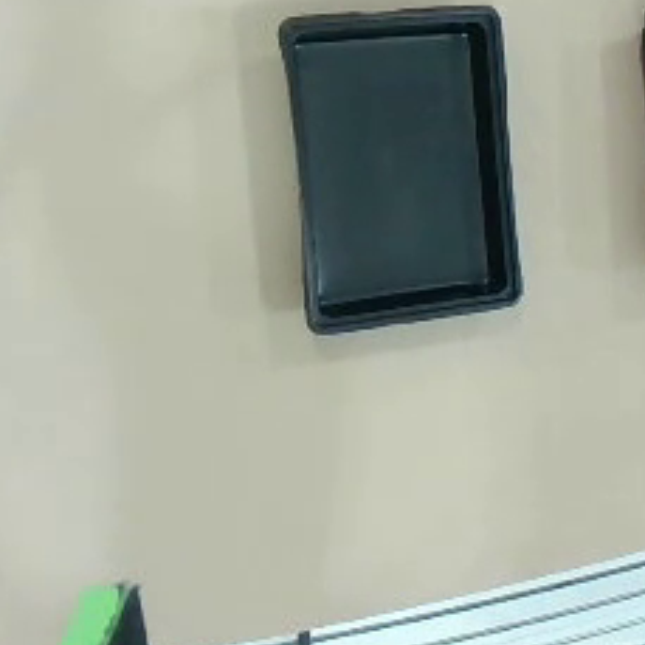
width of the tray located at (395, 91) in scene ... 13.3 centimetres.
